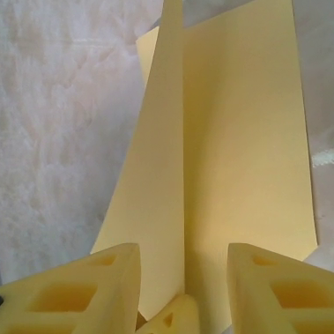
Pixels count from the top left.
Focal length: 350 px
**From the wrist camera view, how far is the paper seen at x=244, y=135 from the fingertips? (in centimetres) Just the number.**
7.3

